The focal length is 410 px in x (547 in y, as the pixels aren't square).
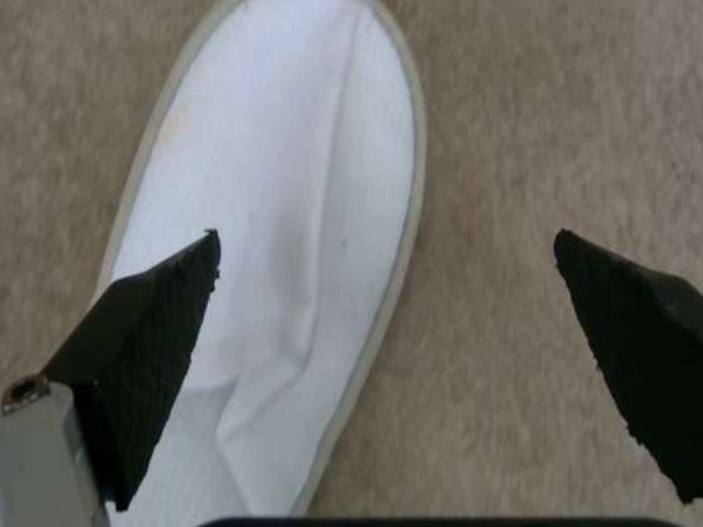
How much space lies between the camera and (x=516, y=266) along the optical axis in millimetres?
191

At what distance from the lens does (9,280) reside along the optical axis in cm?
16.5

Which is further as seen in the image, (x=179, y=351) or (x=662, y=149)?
(x=662, y=149)

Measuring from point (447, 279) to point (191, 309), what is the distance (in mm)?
120

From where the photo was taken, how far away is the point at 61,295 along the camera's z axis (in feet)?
0.552

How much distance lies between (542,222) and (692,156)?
0.253 feet

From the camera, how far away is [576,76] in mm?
193

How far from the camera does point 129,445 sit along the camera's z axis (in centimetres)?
7.8

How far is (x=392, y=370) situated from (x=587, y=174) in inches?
4.56

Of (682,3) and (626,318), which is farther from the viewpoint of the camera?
(682,3)

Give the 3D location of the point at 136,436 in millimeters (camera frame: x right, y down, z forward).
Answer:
(-42, 25, 80)

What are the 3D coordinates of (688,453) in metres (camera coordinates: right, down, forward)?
(0.066, 0.028, 0.079)

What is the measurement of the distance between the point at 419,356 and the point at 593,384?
8.1 centimetres

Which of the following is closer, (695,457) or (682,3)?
(695,457)

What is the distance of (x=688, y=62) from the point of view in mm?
200

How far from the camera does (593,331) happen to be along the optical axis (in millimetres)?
105

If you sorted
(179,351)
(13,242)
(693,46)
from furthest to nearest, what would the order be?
1. (693,46)
2. (13,242)
3. (179,351)

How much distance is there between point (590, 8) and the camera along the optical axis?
0.643ft

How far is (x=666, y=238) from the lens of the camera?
18.5cm

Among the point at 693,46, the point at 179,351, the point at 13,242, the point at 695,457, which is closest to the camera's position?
the point at 695,457

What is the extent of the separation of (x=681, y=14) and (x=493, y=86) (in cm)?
10.7

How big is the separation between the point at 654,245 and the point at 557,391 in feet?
0.223

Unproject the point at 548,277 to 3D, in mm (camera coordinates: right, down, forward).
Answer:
(92, 5, 189)
